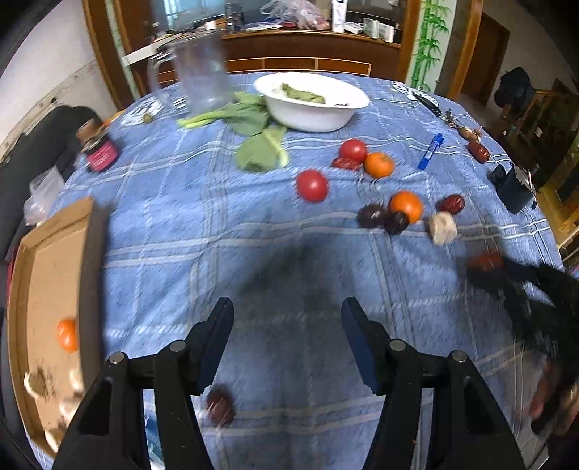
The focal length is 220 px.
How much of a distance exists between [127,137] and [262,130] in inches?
10.70

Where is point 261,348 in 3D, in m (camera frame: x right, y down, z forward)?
(-0.019, 0.074, 0.143)

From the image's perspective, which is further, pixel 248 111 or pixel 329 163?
pixel 248 111

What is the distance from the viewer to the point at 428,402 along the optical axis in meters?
0.115

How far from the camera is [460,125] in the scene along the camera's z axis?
0.310m

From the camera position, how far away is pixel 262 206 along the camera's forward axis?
0.661 ft

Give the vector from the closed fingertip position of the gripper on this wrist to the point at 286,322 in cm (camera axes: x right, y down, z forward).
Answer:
(-0.1, 2.2, 2.2)

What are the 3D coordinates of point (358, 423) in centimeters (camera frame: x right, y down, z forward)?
(4.9, 12.8, 11.4)

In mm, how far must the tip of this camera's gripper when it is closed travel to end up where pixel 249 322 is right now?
42

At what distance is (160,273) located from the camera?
174 mm

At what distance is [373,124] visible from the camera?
280 millimetres

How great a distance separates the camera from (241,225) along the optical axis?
0.190m

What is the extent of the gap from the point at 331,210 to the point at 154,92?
316 mm

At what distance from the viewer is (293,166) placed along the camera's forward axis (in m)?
0.231

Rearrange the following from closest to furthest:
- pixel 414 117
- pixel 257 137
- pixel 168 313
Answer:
1. pixel 168 313
2. pixel 257 137
3. pixel 414 117

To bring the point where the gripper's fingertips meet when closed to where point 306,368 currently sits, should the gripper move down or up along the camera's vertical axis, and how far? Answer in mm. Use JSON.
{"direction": "down", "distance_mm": 52}

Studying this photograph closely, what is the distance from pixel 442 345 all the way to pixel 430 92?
3.622 feet

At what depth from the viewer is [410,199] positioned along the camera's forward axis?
182 millimetres

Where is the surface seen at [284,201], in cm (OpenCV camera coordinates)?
(-0.3, -3.9, 20.5)

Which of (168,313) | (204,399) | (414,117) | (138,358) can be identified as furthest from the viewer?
(414,117)

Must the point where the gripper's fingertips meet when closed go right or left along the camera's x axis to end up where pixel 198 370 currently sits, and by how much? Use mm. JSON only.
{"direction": "left", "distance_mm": 31}

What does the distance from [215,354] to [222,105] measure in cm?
34.3

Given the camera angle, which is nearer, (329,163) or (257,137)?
(329,163)

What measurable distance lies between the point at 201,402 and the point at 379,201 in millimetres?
237

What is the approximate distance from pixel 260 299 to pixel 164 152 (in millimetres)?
252

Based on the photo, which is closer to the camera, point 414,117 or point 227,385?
point 227,385

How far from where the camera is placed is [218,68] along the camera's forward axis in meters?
0.236
